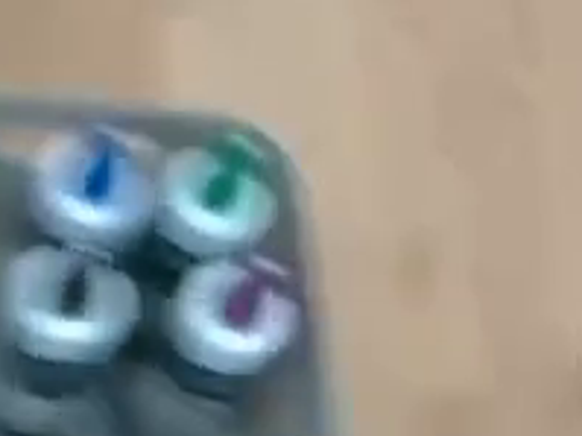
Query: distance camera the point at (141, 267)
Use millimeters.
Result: ~265 millimeters.
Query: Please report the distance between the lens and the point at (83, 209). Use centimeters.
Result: ~25.1 centimeters.
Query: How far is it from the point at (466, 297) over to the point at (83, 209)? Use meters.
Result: ~0.205 meters.
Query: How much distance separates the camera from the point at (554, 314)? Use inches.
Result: ~16.5 inches.
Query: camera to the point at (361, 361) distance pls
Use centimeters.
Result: ~37.4 centimeters.
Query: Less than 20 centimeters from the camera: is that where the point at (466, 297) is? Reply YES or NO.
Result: NO.
